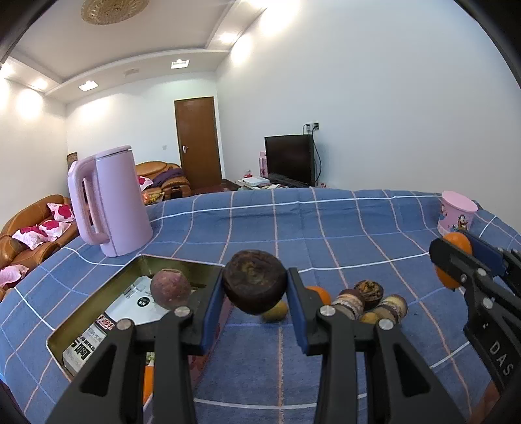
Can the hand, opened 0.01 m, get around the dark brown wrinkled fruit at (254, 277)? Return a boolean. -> false
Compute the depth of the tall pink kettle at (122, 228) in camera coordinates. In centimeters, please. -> 33.2 cm
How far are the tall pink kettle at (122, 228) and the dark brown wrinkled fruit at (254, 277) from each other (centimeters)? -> 34.9 cm
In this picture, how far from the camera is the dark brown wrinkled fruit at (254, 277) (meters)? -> 0.104 m
